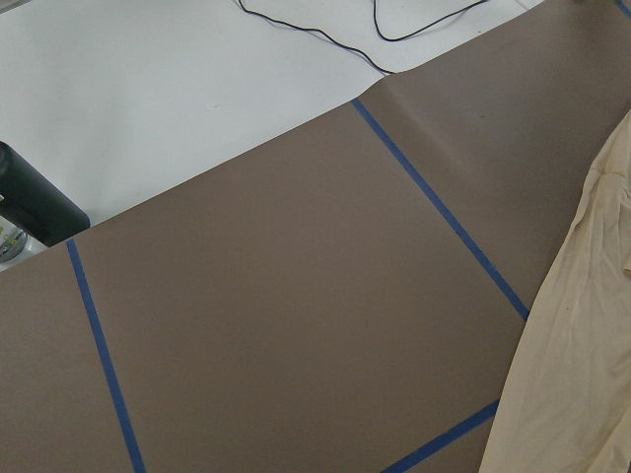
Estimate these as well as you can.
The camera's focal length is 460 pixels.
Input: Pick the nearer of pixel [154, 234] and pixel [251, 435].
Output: pixel [251, 435]
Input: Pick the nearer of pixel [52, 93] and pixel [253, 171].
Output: pixel [253, 171]
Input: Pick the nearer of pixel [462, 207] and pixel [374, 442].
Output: pixel [374, 442]
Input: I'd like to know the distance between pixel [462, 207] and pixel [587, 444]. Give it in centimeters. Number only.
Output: 26
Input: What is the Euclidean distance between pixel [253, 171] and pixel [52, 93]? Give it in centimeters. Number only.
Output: 49
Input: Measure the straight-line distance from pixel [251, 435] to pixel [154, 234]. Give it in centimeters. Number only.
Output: 26
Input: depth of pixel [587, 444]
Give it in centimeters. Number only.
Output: 41
